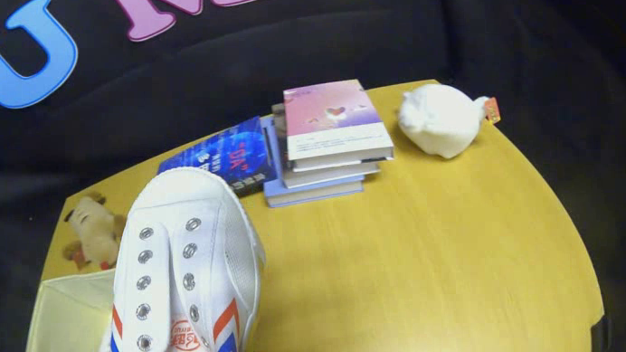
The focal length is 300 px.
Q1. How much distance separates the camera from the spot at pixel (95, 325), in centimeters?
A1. about 32.9 cm

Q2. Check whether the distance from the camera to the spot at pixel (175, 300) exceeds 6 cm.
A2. yep

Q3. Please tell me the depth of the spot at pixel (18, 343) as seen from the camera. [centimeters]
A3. about 45.3 cm

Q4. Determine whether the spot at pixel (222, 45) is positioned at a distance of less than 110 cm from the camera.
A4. yep

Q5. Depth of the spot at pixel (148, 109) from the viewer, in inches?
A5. about 26.6 in

